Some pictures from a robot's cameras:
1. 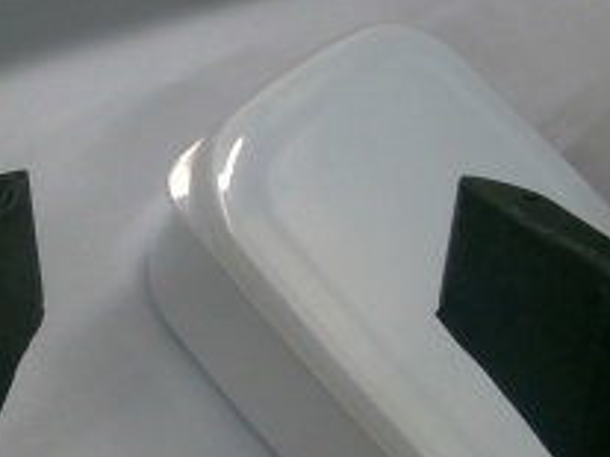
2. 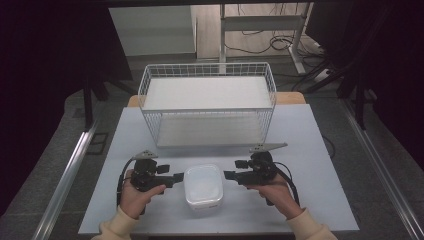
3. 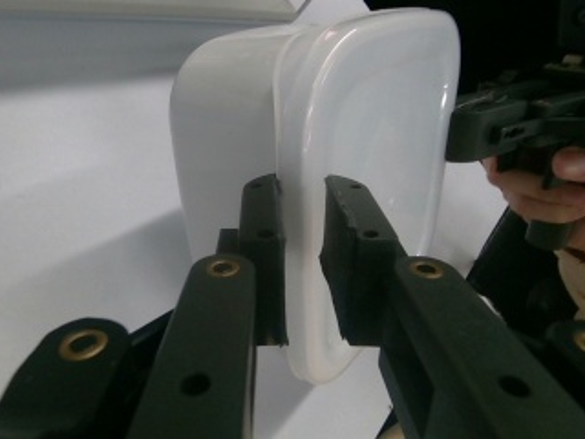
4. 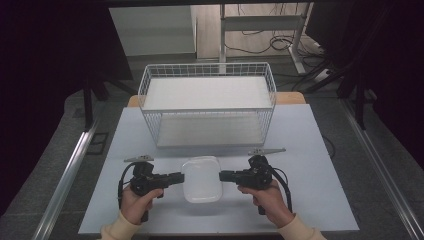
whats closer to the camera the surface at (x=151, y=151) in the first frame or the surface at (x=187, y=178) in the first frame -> the surface at (x=187, y=178) in the first frame
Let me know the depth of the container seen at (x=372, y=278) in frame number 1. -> 0.148m
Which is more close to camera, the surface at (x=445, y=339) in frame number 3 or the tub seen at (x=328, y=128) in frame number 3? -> the surface at (x=445, y=339) in frame number 3
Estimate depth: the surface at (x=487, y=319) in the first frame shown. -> 0.103m
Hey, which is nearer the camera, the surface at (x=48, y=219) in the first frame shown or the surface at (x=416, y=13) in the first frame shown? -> the surface at (x=48, y=219) in the first frame shown
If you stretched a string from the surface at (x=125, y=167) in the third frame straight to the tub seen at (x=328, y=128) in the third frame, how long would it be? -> 0.132m
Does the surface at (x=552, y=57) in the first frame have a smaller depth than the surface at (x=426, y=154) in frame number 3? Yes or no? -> no
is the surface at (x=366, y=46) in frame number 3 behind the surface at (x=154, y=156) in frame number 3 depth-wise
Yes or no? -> no
